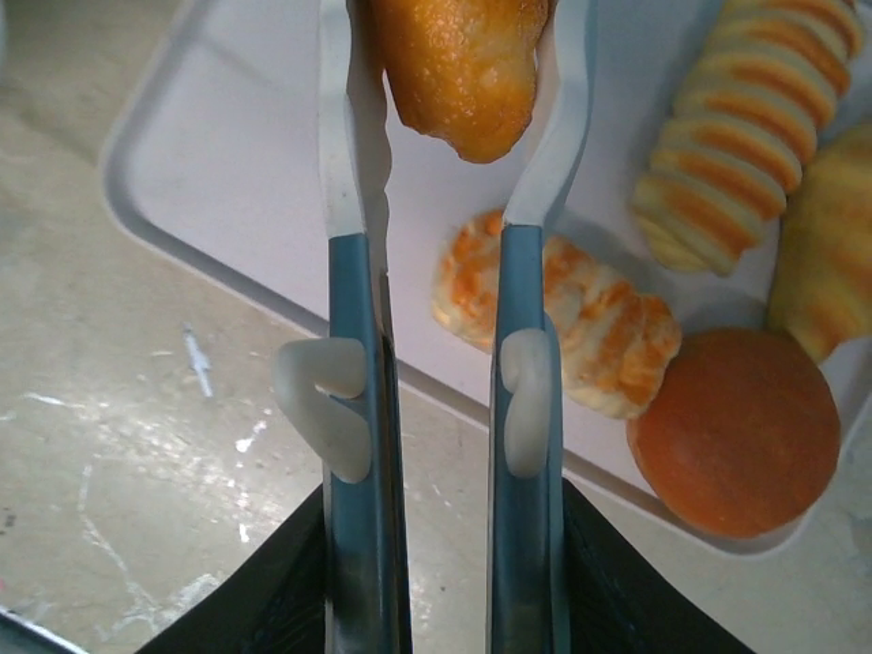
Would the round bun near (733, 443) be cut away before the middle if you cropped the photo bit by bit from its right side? yes
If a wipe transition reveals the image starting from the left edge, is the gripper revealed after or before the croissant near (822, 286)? before
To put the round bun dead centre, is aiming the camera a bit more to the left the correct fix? no
